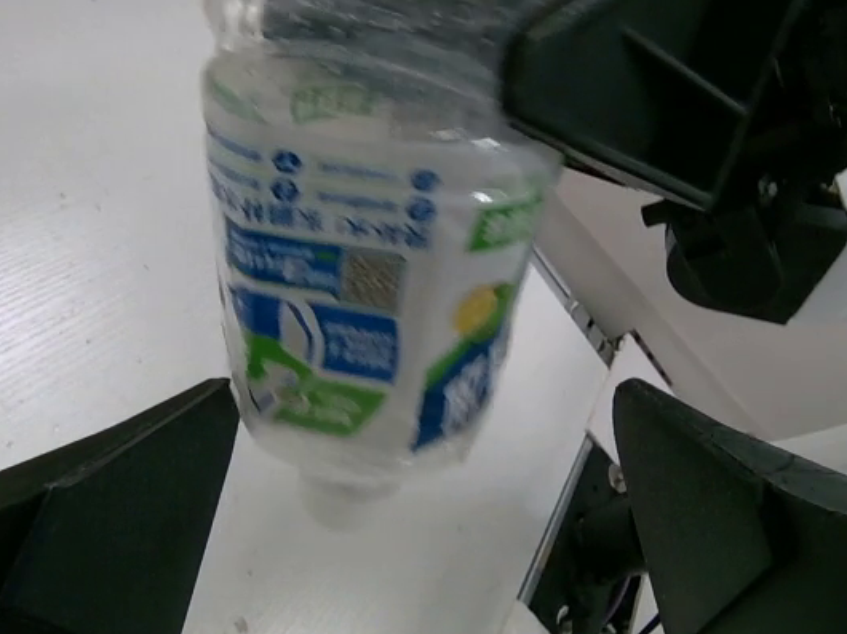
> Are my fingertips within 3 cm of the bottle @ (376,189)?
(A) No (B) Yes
A
